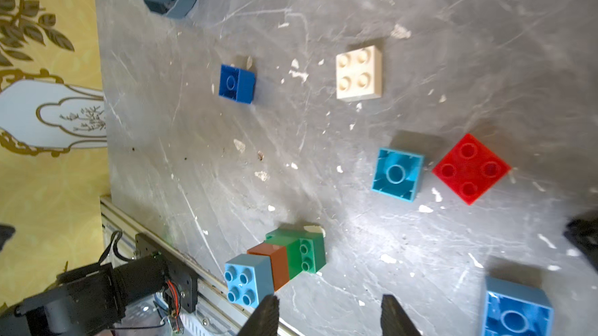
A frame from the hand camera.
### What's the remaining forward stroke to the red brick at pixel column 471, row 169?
Estimated 0.071m.

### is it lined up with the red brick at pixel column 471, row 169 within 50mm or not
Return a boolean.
False

